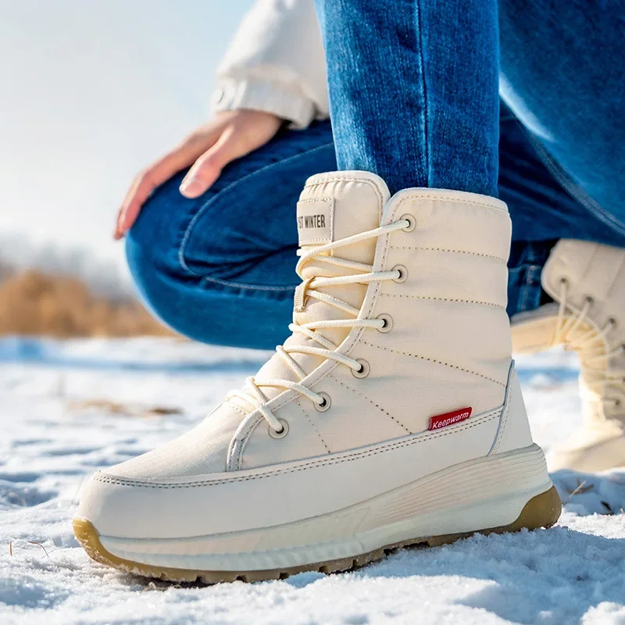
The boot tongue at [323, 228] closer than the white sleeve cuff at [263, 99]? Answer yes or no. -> yes
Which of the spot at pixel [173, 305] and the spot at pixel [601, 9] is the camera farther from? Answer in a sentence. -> Of the spot at pixel [173, 305] and the spot at pixel [601, 9], the one farther from the camera is the spot at pixel [173, 305].
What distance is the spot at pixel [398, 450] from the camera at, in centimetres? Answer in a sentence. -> Looking through the camera, the spot at pixel [398, 450] is about 62.9 centimeters away.
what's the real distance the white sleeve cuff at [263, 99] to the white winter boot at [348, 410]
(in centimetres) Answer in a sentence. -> The distance separating the white sleeve cuff at [263, 99] and the white winter boot at [348, 410] is roughly 38.7 centimeters.
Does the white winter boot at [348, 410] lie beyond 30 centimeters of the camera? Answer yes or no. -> yes
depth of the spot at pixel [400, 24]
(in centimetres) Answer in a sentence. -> In this image, the depth of the spot at pixel [400, 24] is roughly 63.1 centimeters.
